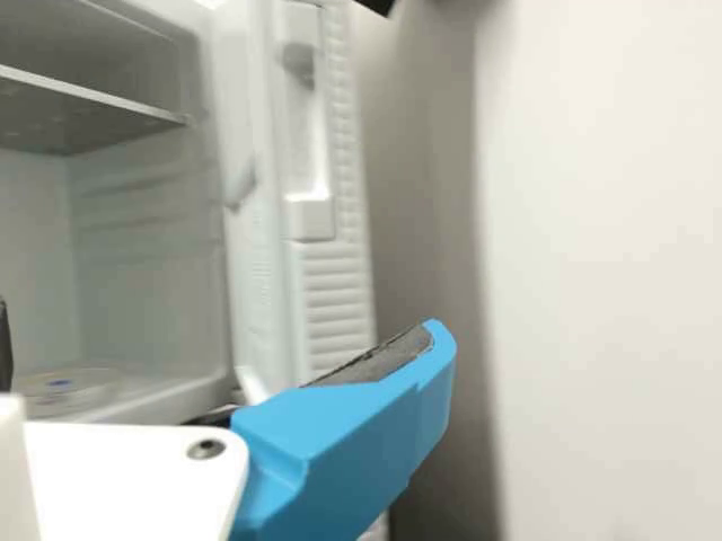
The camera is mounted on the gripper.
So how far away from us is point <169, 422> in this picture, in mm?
469 mm.
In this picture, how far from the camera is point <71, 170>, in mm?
About 613 mm.
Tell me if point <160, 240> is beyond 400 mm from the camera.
Yes
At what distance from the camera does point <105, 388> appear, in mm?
Around 452 mm.
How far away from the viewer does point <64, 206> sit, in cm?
Somewhere near 61.7 cm.
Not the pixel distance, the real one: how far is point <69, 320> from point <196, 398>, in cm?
My estimate is 24.3 cm.
